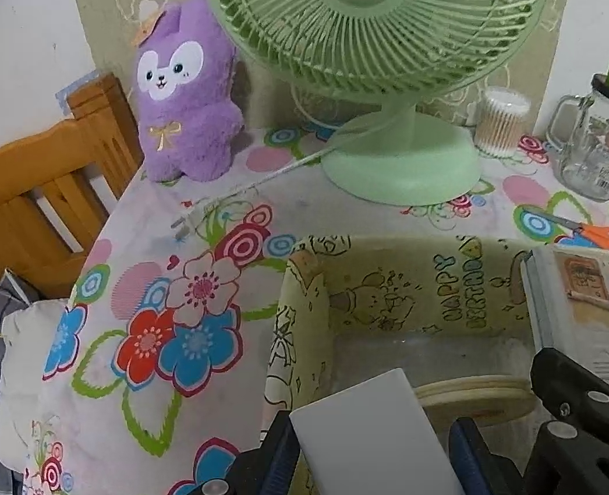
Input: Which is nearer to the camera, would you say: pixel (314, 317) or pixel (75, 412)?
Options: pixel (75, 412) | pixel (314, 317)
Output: pixel (314, 317)
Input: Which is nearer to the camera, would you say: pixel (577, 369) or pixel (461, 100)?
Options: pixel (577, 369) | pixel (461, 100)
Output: pixel (577, 369)
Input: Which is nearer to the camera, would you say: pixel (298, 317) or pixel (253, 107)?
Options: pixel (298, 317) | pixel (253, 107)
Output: pixel (298, 317)
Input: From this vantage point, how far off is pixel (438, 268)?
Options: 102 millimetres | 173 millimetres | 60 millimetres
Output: 173 millimetres
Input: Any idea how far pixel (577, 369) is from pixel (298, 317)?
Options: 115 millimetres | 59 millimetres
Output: 115 millimetres
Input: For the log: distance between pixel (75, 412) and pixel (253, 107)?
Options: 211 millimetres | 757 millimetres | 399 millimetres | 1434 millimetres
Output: 399 millimetres
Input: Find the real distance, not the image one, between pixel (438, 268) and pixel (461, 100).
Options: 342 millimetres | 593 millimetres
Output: 342 millimetres
